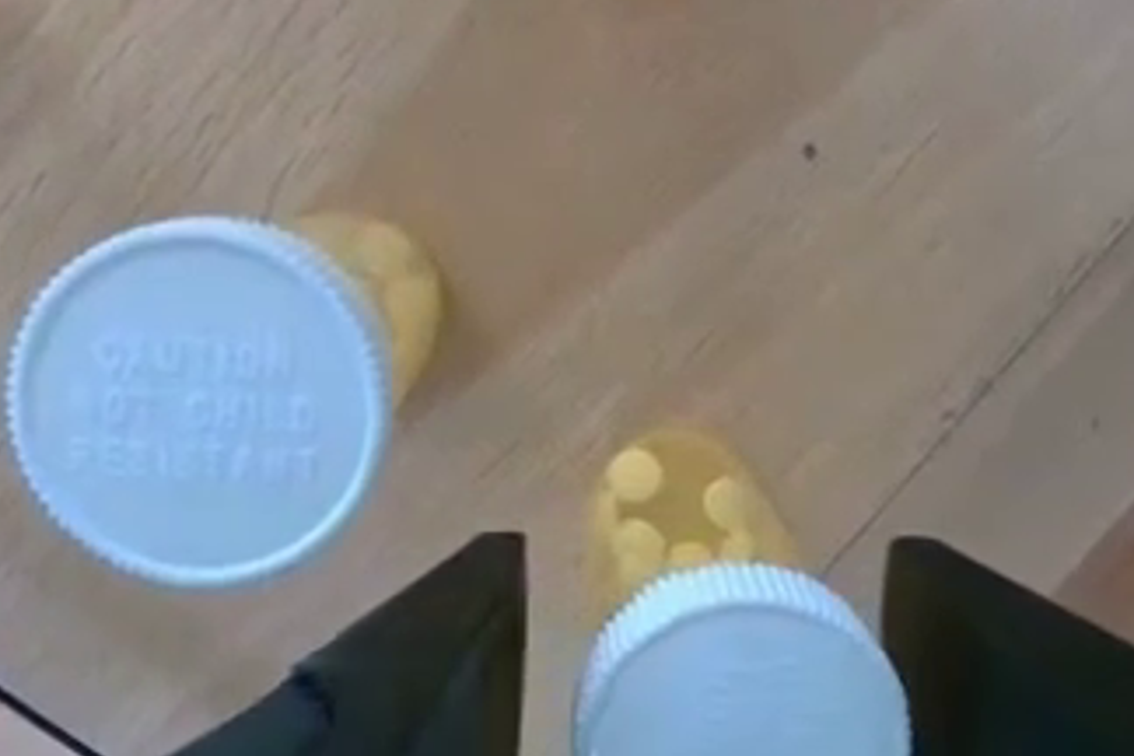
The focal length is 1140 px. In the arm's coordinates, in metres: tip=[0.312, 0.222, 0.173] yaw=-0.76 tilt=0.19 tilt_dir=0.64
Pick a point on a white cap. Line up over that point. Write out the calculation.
White cap: at (743, 736)
Where the gripper would land: (728, 592)
Gap right in the image ≈ -0.002 m
Gap up in the image ≈ -0.002 m
Image right, in the arm's axes = (cos(yaw), sin(yaw)) = (cos(-0.76), sin(-0.76)) = (0.725, -0.689)
Image up, in the arm's axes = (-sin(yaw), cos(yaw)) = (0.689, 0.725)
Move = gap right × image right + gap up × image up = -0.002 × (0.725, -0.689) + (-0.002) × (0.689, 0.725) = (-0.003, 0.000) m
Goal = tip + move = (0.312, 0.222) + (-0.003, 0.000) = (0.309, 0.222) m
Length of the move = √((-0.003)² + 0.000²) = 0.003 m
Lined up to begin with (within 0.02 m)? 0.003 < 0.02, so yes
